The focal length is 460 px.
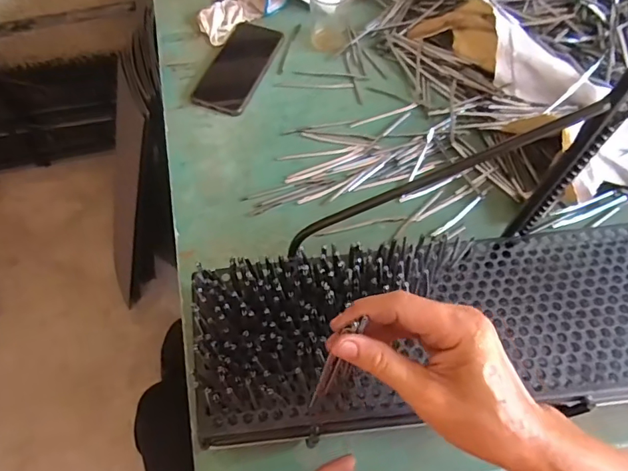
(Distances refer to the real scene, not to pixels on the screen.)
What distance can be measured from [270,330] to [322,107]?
14.43 inches

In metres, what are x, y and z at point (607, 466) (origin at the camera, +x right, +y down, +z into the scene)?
(0.159, 0.126, 0.269)

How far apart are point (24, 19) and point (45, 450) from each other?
0.99 metres

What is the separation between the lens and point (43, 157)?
1.25m

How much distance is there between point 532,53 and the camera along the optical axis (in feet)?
1.93

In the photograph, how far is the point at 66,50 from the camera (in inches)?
43.23

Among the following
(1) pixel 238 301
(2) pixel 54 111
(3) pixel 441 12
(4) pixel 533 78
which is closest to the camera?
(1) pixel 238 301

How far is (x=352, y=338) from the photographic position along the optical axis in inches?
10.82

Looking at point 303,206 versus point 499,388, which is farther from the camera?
point 303,206

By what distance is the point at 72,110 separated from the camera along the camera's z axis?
1.19 m

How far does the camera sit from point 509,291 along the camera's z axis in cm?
41.3

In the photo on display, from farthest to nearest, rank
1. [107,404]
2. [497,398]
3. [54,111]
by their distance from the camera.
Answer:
1. [54,111]
2. [107,404]
3. [497,398]

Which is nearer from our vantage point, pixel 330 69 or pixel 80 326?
pixel 330 69

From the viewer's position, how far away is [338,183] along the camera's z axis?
561 millimetres

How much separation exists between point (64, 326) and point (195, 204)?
2.349ft

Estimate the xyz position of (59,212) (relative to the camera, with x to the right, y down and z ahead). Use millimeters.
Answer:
(-694, -63, 1192)

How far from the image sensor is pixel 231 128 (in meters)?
0.59

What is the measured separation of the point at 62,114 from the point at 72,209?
262mm

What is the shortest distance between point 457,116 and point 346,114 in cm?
14.2

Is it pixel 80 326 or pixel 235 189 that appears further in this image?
pixel 80 326

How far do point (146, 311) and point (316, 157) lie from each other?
725mm

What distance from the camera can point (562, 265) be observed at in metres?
0.43

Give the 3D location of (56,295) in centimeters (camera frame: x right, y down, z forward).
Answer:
(-61.8, 14.3, 105.0)
